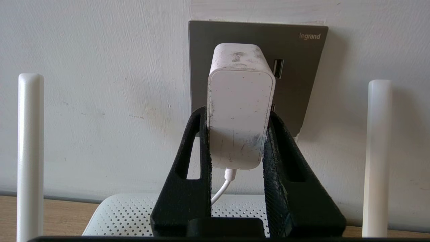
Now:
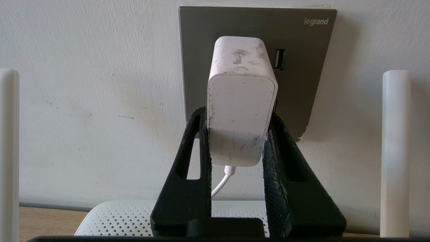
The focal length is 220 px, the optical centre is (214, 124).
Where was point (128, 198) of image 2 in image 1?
[136, 191]
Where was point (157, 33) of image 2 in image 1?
[167, 42]
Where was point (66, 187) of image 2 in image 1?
[78, 181]
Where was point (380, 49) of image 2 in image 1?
[366, 60]
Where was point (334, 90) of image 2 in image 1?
[325, 95]
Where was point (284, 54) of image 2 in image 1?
[281, 64]
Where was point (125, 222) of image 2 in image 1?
[134, 213]
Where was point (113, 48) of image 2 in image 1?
[127, 55]
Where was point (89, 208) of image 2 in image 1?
[99, 200]
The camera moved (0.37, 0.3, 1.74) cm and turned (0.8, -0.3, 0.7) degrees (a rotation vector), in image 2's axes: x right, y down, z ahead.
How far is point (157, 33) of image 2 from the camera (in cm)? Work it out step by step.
Match in image 1: (167, 42)
Lens distortion: small
With the camera's turn undone = (167, 42) rotated by (-0.8, 0.3, -0.7) degrees = (167, 46)
Disparity in y = 46 - 33 = 13 px
Pixels from centre = 46 - 124 = -78 px
Depth = (focal length * move down - pixels from centre * move ahead) / disparity = (220 * 0.3 - (-78) * 1.74) / 13 = (66 - (-135.72)) / 13 = 201.72 / 13 = 15.5 cm
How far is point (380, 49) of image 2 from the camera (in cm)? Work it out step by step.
Match in image 1: (366, 60)
Lens distortion: small
With the camera's turn undone = (366, 60) rotated by (-0.8, 0.3, -0.7) degrees = (366, 61)
Disparity in x = 366 - 380 = -14 px
Pixels from centre = 366 - 214 = 152 px
Depth = (focal length * move right - pixels from centre * move ahead) / disparity = (220 * 0.37 - 152 * 1.74) / (-14) = (81.4 - 264.48) / (-14) = -183.08 / (-14) = 13.1 cm
